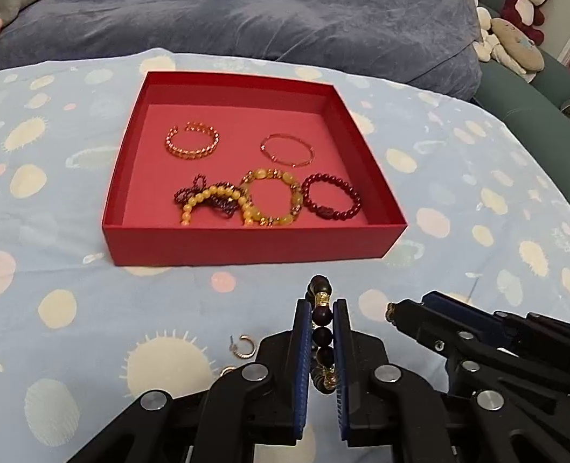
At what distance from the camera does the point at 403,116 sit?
1.673 ft

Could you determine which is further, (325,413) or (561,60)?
(561,60)

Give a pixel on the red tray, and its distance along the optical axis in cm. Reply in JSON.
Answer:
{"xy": [244, 244], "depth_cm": 24.5}

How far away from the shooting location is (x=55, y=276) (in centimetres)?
22.1

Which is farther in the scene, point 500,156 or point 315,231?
point 500,156

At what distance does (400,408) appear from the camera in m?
0.064

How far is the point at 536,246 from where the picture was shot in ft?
1.235

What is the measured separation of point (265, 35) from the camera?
0.844m

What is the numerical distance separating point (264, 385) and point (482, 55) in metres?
1.690

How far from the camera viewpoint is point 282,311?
25.3 cm

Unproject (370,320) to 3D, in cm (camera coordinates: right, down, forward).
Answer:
(7.0, 7.4, 26.2)

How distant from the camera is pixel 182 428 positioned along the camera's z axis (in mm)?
68

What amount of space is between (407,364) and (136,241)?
0.228m

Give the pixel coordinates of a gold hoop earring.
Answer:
(243, 346)

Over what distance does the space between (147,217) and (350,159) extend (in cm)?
22.5

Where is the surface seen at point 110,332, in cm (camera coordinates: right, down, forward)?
(-12.9, 7.3, 21.0)

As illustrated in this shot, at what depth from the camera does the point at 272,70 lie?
50.2 centimetres

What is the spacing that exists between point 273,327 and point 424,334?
0.126 m

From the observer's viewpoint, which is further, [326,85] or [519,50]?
[519,50]
